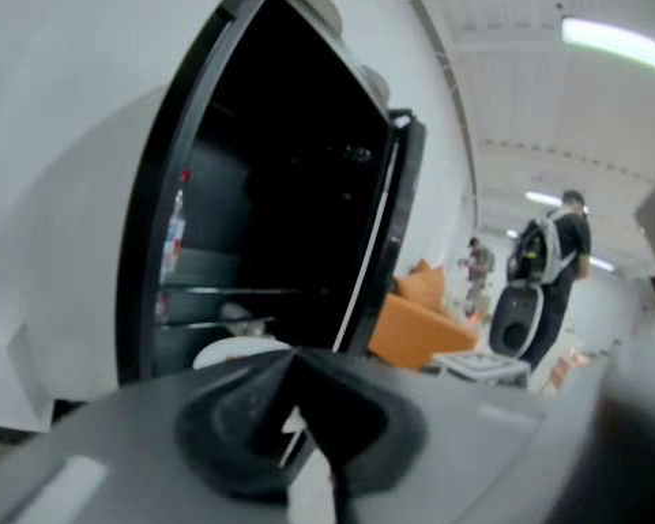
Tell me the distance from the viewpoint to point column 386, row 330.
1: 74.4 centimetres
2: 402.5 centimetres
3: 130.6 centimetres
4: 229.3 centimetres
3: 130.6 centimetres
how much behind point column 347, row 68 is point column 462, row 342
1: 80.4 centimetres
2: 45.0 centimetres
1: 80.4 centimetres
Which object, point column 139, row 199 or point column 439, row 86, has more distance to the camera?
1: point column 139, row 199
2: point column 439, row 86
2: point column 439, row 86
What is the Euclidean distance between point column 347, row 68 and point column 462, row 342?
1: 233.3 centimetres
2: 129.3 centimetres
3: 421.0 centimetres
2: 129.3 centimetres
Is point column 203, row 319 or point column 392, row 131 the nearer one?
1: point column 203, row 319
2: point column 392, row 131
2: point column 392, row 131
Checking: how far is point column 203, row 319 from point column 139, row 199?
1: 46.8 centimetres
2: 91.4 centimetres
1: 46.8 centimetres
